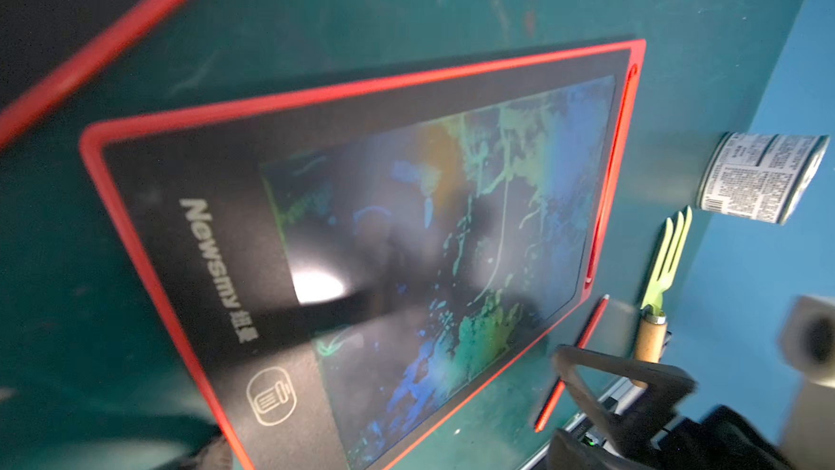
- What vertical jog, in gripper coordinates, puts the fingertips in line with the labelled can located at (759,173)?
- up: 2.3 cm
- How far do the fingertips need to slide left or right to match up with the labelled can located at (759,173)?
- right: 31.8 cm
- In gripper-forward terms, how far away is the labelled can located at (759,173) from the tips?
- 21.0 cm
